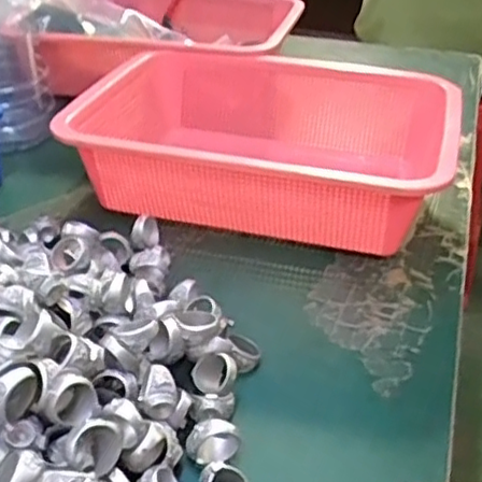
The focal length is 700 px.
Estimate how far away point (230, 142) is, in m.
0.54
